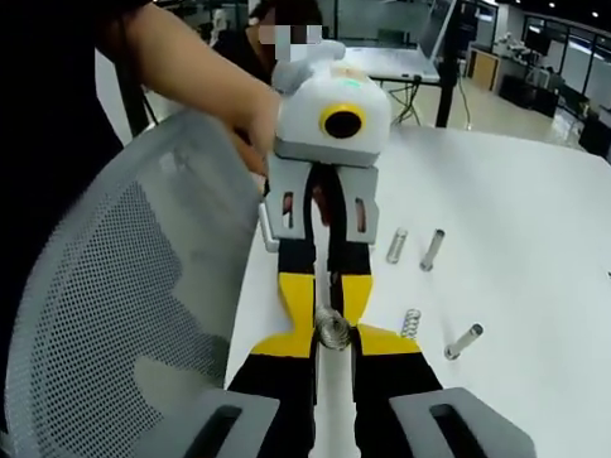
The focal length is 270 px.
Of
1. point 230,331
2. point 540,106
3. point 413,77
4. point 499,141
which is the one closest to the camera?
point 230,331

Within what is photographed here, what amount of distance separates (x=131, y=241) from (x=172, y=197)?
0.071m

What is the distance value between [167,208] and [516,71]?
535.1cm

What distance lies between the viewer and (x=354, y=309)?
15.8cm

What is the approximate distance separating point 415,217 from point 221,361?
12.46 inches

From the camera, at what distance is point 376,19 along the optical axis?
12.545ft

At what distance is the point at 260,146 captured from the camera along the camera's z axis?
21.8 cm

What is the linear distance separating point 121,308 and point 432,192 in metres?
0.448

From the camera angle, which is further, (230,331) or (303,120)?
(230,331)

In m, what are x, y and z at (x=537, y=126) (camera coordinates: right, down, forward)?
(3.356, -1.444, 2.585)

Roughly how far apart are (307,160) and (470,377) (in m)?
0.252

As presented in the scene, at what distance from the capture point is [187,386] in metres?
0.222

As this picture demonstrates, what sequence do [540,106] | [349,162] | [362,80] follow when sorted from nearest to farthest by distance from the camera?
[362,80]
[349,162]
[540,106]

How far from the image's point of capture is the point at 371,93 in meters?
0.128

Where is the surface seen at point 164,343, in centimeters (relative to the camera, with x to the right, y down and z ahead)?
(-14.0, 11.5, 22.1)

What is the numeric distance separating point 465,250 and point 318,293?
0.665 ft

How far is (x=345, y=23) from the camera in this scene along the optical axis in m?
4.037

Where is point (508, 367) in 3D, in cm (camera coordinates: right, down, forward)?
(20.6, 15.2, 19.1)

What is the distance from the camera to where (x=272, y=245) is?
16.9 cm

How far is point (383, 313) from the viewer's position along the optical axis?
0.262 m

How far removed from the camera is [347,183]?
0.595ft

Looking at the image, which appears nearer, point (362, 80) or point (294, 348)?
point (294, 348)

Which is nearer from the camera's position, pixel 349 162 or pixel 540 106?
pixel 349 162
